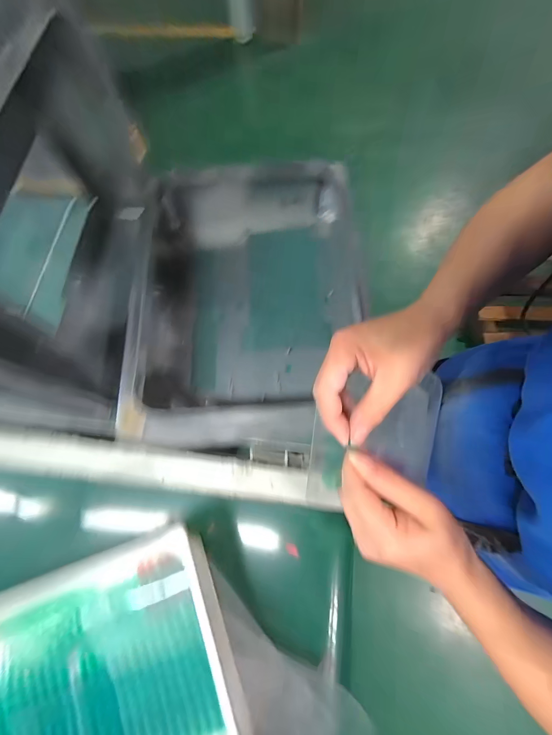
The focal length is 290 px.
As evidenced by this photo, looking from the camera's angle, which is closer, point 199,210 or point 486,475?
point 486,475

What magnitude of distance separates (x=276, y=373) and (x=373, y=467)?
0.323 metres

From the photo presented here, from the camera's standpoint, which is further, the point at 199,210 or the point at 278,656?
the point at 199,210

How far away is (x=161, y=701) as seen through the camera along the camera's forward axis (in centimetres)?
35.8

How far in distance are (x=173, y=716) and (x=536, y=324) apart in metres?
0.683

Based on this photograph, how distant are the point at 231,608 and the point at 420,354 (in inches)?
15.96

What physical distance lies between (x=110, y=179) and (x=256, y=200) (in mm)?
297

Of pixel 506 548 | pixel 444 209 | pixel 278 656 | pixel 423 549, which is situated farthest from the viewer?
pixel 444 209

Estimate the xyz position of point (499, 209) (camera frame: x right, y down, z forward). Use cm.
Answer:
(19.0, -13.4, 24.7)

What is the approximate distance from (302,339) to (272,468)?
0.226m

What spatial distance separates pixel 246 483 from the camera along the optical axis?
438 mm

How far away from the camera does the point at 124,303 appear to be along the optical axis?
653 millimetres

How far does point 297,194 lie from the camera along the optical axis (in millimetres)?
546

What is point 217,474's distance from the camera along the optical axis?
17.33 inches

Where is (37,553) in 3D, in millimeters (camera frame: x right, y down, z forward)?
(-549, 430, 671)

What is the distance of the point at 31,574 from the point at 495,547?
0.876 meters

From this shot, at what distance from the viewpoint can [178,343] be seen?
0.519m

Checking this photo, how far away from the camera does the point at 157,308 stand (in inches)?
20.04

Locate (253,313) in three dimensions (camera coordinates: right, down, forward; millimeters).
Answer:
(-42, -102, 547)

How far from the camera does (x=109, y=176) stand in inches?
22.75

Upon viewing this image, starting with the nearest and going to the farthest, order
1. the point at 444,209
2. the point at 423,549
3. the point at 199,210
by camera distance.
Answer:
the point at 423,549 → the point at 199,210 → the point at 444,209

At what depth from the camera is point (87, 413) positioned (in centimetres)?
49.4

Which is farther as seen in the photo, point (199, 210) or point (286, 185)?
point (199, 210)
